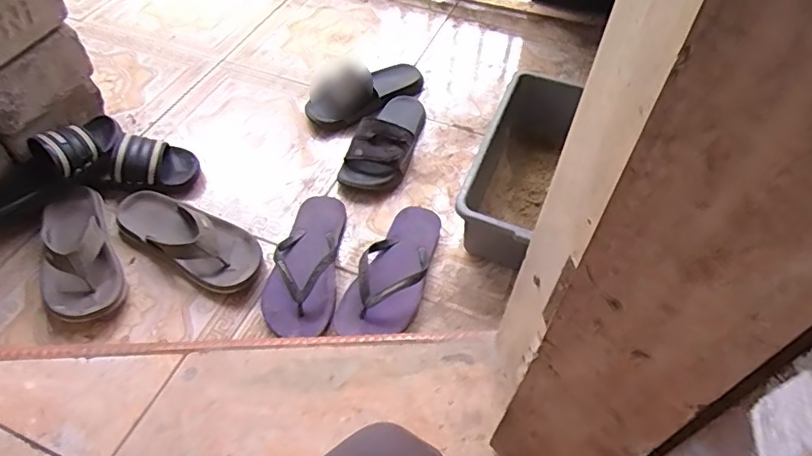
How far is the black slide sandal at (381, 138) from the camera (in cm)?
99.8
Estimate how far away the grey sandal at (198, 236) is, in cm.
85.1
